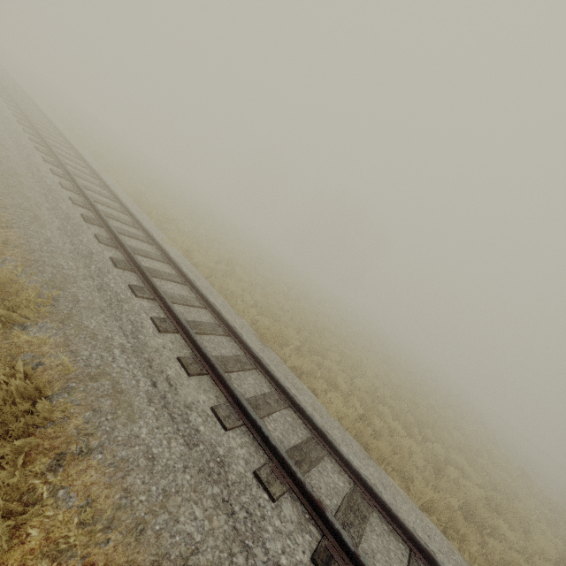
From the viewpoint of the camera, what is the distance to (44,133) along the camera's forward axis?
13.0 metres

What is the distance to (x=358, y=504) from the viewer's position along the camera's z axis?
4.46 m

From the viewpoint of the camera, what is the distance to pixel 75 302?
4.66 meters

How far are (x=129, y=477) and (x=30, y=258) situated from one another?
4.28m

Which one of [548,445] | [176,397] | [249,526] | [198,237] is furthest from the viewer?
[548,445]

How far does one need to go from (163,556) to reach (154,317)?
11.8ft

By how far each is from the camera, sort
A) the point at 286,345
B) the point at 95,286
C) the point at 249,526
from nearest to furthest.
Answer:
the point at 249,526, the point at 95,286, the point at 286,345

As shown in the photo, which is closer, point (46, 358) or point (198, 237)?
point (46, 358)

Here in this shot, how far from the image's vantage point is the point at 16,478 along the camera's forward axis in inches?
98.0

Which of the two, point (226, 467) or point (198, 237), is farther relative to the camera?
point (198, 237)

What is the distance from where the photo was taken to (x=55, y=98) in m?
30.0

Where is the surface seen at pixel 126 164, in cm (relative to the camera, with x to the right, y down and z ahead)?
(-1244, -948, 2256)

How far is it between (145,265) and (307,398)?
5324 mm

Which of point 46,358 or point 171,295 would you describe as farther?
point 171,295

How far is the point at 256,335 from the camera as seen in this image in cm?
850

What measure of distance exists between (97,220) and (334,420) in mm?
8162

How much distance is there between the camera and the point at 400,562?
159 inches

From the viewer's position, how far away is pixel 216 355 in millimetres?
5734

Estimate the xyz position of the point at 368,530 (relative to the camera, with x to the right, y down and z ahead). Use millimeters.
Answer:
(1266, 3668, 4199)

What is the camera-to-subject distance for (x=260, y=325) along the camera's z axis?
404 inches

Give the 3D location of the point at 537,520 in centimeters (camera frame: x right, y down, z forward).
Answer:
(1004, 937, 1117)
